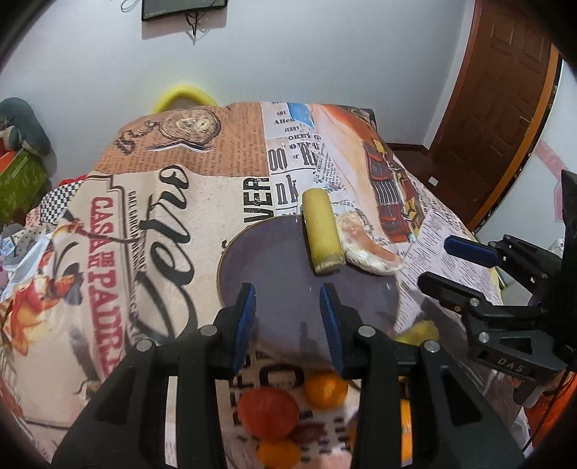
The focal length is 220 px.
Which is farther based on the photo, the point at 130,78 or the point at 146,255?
the point at 130,78

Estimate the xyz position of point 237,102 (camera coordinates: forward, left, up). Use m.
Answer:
(0.479, 0.129, 0.325)

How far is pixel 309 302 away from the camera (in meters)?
0.218

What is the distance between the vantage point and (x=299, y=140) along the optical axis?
15.64 inches

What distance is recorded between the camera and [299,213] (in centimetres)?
31.0

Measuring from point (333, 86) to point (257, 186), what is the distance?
1.208m

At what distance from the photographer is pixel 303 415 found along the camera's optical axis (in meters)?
0.146

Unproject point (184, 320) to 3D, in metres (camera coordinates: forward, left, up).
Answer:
(0.187, 0.103, -0.086)

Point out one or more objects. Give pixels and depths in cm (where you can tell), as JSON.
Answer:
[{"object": "round red tomato-like fruit", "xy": [269, 413], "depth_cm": 12.0}, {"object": "small orange citrus fruit", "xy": [325, 390], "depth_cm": 14.4}, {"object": "brown wooden door", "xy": [505, 108]}]

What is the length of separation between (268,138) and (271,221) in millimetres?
221

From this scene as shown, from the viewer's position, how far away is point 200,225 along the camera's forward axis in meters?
0.270

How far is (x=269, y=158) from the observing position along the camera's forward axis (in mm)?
375

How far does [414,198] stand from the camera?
14.13 inches

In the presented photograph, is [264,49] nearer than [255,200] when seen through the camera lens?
No

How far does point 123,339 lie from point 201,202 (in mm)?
206

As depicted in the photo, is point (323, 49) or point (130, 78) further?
point (323, 49)

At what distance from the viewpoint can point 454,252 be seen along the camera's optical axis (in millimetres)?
157

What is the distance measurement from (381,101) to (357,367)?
1.749 meters
